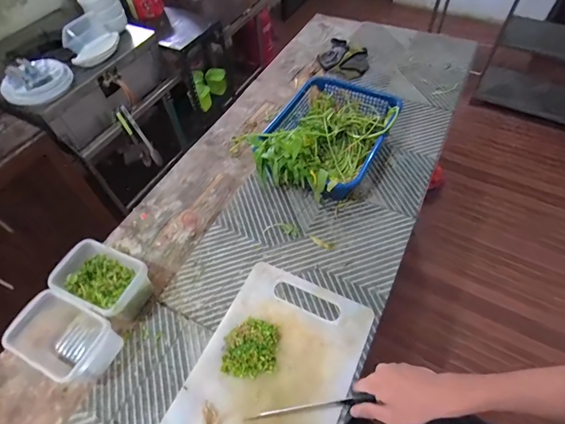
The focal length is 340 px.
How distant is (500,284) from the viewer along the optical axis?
1.675 m

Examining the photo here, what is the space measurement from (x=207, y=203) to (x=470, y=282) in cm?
143.6

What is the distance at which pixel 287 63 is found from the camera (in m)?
1.178

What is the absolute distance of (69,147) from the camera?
1252 mm

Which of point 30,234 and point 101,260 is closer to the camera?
point 101,260

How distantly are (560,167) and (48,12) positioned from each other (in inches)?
113.44

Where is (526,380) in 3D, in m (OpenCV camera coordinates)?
(0.302, 0.208, 0.423)

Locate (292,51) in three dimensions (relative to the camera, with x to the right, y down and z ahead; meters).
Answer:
(0.034, -0.540, 1.151)

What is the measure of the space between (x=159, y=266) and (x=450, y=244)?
4.960 feet

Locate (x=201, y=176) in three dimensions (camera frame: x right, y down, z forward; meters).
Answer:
(-0.202, -0.089, 0.852)

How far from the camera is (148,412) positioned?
560 mm

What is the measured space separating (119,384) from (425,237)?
147.5cm

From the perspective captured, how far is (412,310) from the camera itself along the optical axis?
156.7 cm

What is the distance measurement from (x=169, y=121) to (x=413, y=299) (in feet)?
4.813

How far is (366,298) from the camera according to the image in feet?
2.132

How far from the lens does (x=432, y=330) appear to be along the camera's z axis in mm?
1534

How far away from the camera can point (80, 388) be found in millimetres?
589

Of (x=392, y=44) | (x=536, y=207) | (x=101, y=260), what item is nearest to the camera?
(x=101, y=260)

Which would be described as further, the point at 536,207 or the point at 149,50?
the point at 536,207

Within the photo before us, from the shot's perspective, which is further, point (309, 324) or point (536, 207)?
point (536, 207)

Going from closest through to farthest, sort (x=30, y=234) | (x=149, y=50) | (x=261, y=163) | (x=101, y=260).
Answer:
(x=101, y=260)
(x=261, y=163)
(x=30, y=234)
(x=149, y=50)

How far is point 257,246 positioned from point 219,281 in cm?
10.7

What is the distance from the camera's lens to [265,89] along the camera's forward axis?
1065 mm
